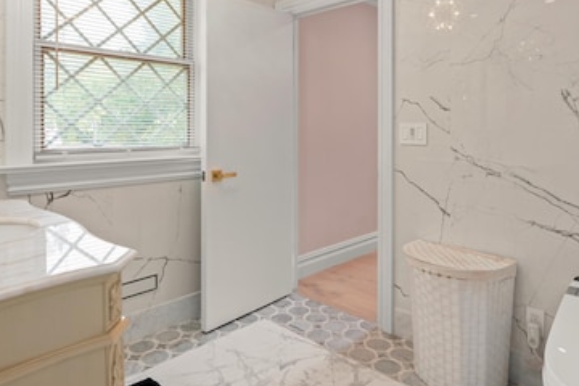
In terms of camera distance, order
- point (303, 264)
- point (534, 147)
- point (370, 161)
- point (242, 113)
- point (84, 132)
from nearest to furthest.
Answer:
point (534, 147) → point (84, 132) → point (242, 113) → point (303, 264) → point (370, 161)

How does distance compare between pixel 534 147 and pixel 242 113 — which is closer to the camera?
pixel 534 147

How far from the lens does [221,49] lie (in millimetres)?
2348

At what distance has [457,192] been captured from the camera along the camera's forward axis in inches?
81.7

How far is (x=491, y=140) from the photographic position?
1.93 metres

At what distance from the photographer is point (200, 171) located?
2.57 metres

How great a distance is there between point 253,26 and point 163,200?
3.93ft

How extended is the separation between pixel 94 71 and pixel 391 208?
177 centimetres

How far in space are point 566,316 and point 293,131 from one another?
1.87 meters

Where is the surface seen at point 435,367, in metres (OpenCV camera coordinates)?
(0.66, 0.77, 1.99)

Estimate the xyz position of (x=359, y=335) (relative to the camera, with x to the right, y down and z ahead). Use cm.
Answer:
(40, 78, 246)

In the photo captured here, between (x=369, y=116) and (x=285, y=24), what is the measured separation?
4.99 feet

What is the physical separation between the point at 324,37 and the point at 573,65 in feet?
6.66

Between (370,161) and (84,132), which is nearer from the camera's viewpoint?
(84,132)

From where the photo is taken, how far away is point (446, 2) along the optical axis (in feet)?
6.44

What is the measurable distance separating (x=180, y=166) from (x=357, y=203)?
6.31ft

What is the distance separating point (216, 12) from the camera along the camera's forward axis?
229 cm

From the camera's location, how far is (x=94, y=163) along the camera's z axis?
2.08 metres

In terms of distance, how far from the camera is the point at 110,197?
2200 millimetres

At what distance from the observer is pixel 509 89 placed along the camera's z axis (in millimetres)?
1833

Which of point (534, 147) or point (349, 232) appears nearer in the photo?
point (534, 147)

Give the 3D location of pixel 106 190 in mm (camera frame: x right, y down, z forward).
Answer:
(-951, -29, 2186)

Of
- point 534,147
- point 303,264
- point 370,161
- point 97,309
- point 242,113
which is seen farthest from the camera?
point 370,161
